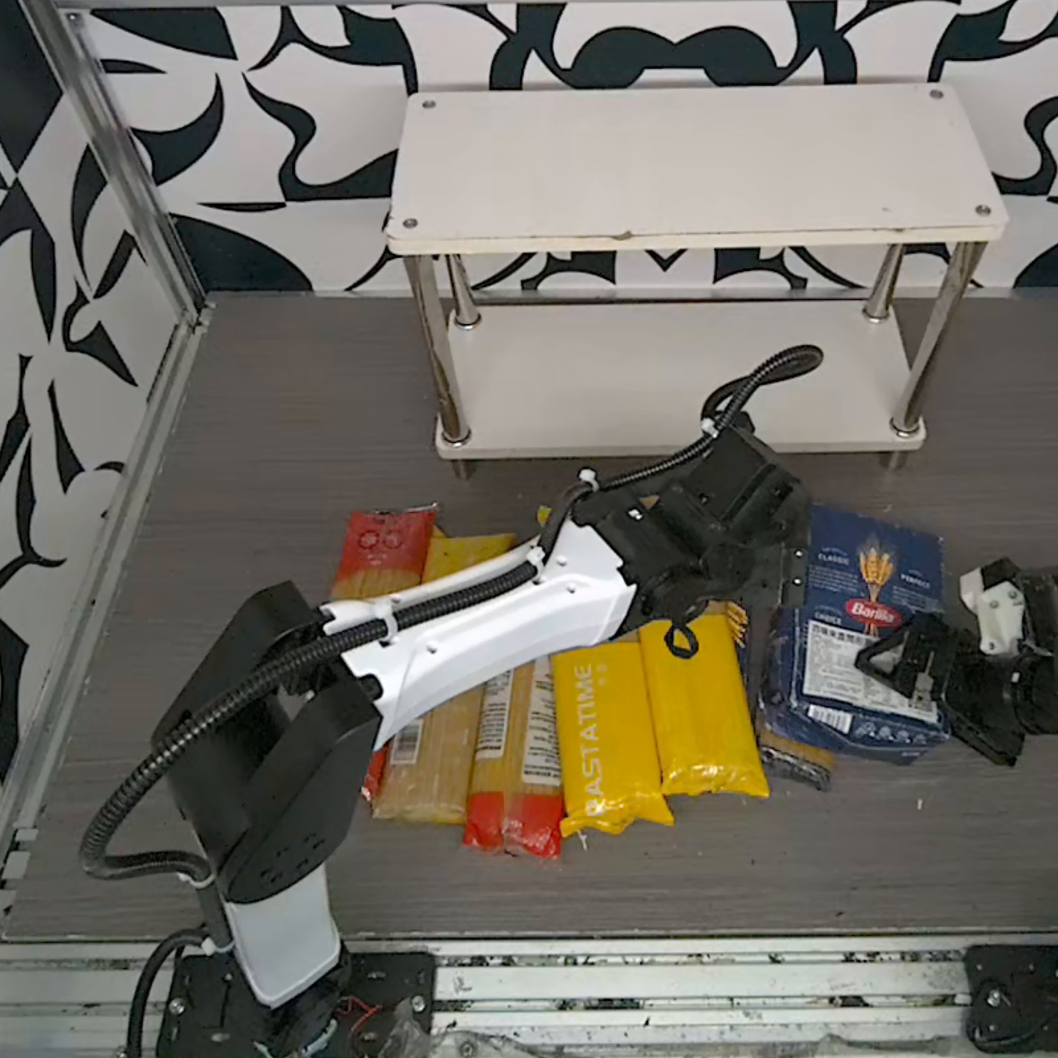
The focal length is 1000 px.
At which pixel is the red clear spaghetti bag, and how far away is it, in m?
(515, 806), 0.814 m
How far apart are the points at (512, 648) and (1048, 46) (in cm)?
84.7
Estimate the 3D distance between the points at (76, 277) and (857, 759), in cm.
90.3
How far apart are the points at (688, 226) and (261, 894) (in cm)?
53.9
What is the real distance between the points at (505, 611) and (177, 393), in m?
0.819
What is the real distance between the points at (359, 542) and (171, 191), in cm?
49.5
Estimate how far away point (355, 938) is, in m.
0.787
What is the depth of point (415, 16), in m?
0.994
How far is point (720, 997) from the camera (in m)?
0.762
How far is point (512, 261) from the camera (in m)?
1.242
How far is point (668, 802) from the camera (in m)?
0.810
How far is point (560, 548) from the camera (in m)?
0.577
